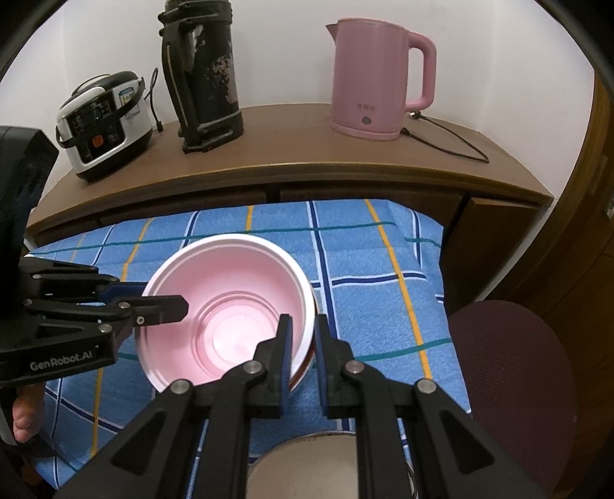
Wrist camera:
How far does the camera sit from the surface at column 240, row 274? Measure in mm. Leave out the unit.
174
Out of the surface at column 235, row 343 and the surface at column 132, row 270, which one is the farther away?
surface at column 132, row 270
Let me know the depth of the surface at column 394, row 330. Measure in mm. Leave out the unit.
195
